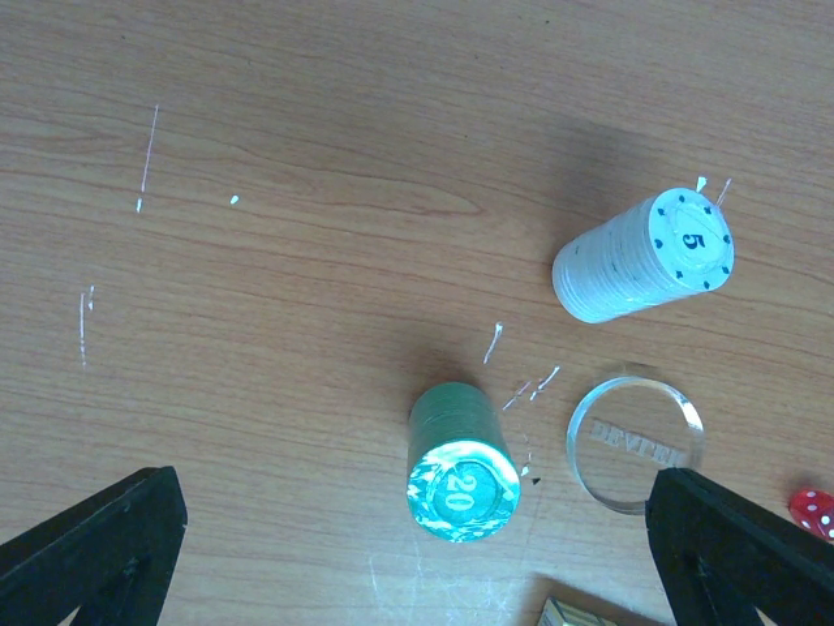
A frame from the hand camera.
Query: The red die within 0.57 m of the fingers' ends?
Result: yes
